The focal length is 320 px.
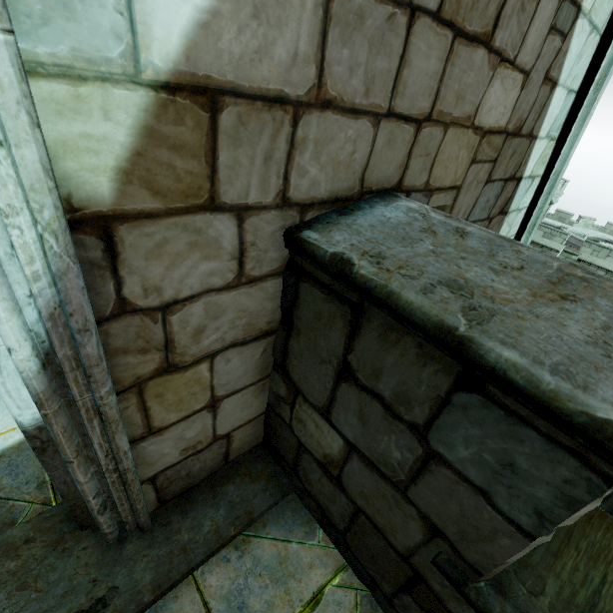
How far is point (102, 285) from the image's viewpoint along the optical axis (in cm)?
94

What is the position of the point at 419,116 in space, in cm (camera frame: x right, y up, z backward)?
(52, 87, -149)

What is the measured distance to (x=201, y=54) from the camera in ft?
2.67

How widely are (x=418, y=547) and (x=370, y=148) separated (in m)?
1.66

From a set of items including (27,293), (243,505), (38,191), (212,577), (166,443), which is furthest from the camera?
(243,505)

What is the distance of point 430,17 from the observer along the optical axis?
125 cm

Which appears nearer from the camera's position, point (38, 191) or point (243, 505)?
point (38, 191)

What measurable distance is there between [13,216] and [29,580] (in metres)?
1.78

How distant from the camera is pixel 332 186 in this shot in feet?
4.43

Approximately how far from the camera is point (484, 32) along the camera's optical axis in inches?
58.9

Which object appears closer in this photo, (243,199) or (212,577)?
(243,199)

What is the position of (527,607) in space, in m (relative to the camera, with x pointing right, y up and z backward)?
(0.74, -1.01, -1.07)

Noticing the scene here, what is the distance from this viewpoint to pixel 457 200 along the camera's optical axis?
2.22m

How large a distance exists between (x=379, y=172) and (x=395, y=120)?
8.4 inches

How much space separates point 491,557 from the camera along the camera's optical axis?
1.03 m

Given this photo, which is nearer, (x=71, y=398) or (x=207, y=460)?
(x=71, y=398)

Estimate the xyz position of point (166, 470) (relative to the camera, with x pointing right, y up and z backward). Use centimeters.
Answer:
(-73, -85, -163)

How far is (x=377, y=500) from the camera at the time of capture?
4.57ft

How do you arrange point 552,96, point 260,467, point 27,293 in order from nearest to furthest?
point 27,293 < point 260,467 < point 552,96

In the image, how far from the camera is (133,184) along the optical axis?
0.85 metres

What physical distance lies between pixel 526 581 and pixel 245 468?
4.89 feet

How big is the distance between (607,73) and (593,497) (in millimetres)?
3361

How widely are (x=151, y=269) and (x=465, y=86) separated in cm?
172
